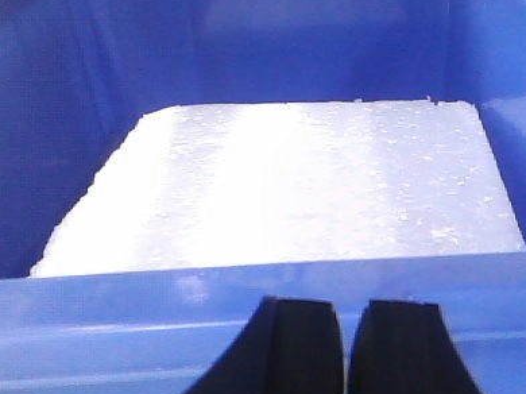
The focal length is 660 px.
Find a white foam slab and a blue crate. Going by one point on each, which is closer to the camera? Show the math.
White foam slab: at (291, 182), depth ≈ 39.7 cm
Blue crate: at (216, 321), depth ≈ 15.3 cm
Comparison: 15.3 < 39.7
Closer: blue crate
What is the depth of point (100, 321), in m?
0.155
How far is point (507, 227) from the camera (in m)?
0.352
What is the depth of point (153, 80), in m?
0.627
